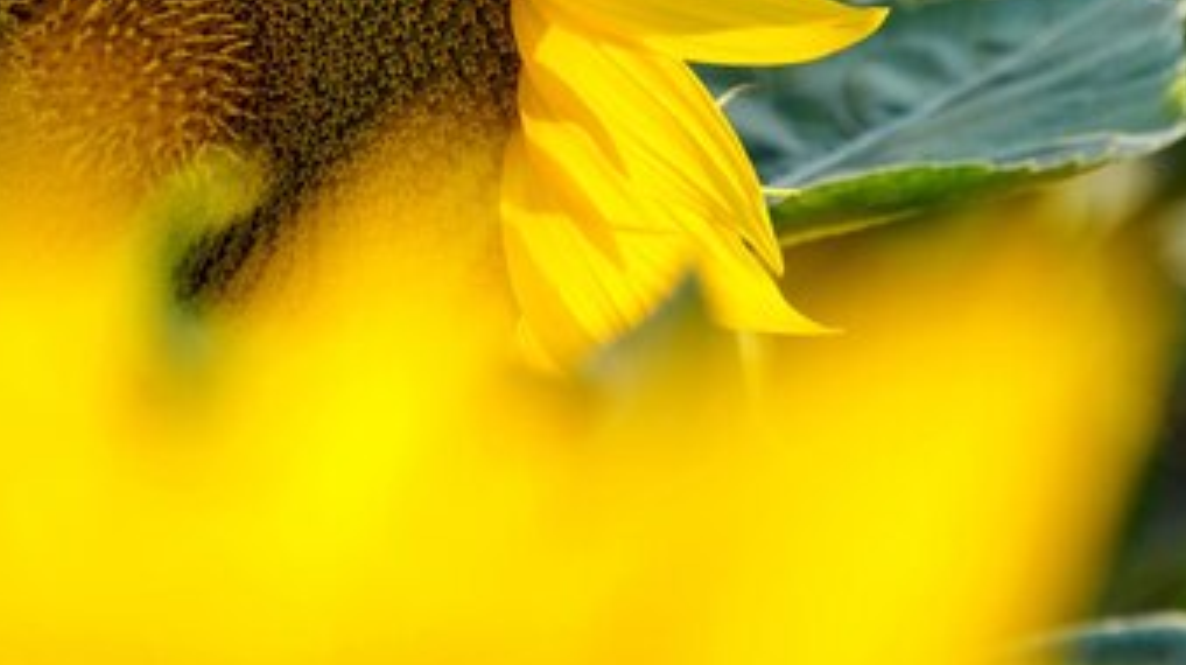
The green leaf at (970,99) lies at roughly 992 millimeters from the camera.
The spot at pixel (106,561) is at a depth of 565 millimeters.
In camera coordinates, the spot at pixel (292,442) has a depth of 575 millimeters.
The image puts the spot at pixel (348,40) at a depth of 901 millimeters.
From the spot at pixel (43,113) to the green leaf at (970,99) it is 204 millimeters.
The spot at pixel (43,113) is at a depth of 905 millimeters.
